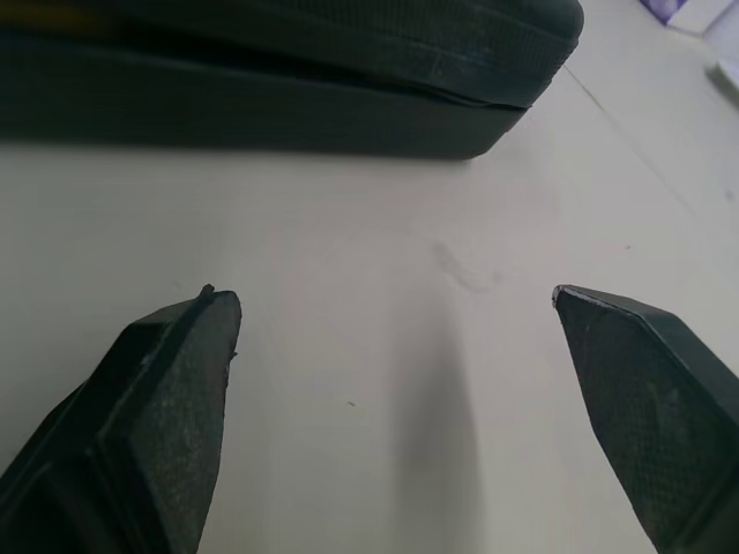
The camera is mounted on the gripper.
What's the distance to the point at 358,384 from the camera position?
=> The point at 358,384 sits about 11.1 cm away.
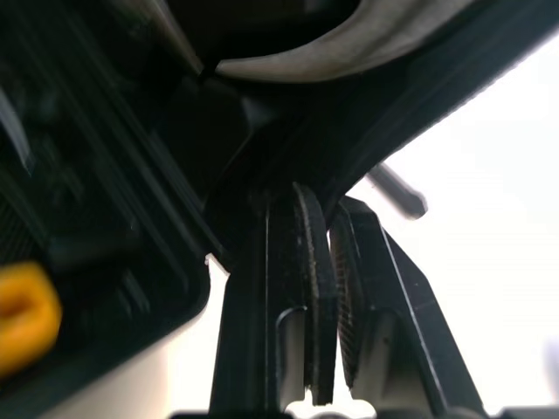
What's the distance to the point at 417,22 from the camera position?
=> The point at 417,22 sits about 6.3 cm away.
